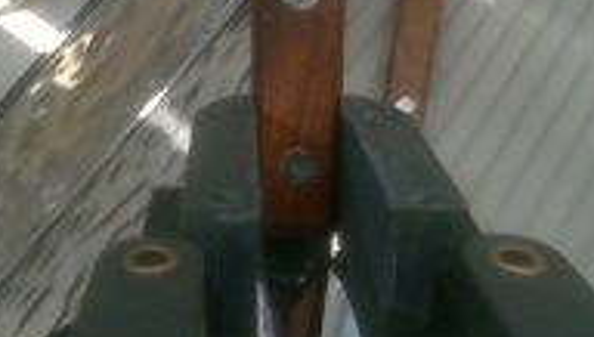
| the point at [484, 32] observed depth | 26.1 cm |
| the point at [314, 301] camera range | 9.1 cm |
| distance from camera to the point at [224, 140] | 8.5 cm |
